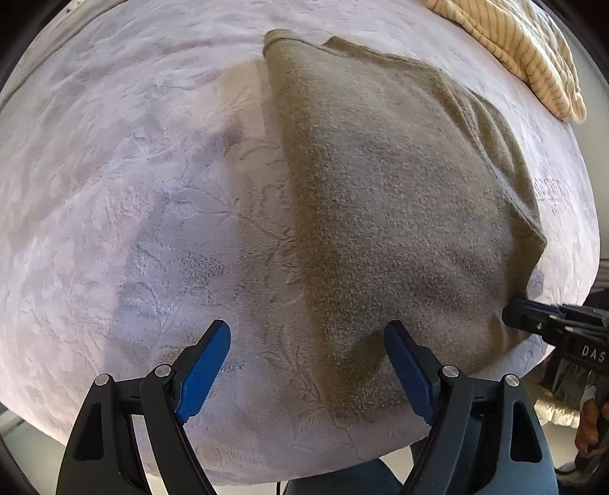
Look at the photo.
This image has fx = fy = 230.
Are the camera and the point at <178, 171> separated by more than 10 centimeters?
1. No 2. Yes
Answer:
2.
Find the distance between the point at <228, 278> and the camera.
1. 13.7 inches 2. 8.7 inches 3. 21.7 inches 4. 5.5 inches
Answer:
2.
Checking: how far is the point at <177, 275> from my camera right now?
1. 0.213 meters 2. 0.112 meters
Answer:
1.
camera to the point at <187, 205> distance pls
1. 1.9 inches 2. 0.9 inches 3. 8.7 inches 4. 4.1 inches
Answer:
3.
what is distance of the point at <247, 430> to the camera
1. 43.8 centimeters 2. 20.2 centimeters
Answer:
2.
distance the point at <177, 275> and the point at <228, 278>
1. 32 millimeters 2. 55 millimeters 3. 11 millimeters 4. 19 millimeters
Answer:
2.
